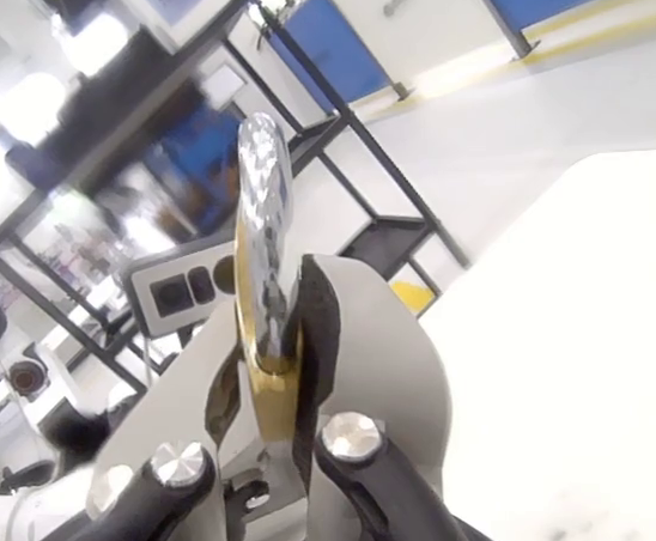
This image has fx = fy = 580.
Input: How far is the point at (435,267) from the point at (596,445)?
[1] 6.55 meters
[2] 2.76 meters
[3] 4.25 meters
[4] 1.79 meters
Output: 4
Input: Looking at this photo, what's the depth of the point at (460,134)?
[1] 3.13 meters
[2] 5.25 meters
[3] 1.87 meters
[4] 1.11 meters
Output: 1
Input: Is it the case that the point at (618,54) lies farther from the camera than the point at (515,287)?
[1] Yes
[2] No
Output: 1
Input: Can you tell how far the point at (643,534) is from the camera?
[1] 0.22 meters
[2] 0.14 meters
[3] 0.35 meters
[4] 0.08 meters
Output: 3
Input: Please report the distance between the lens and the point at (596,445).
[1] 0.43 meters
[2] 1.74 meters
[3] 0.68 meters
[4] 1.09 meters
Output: 1
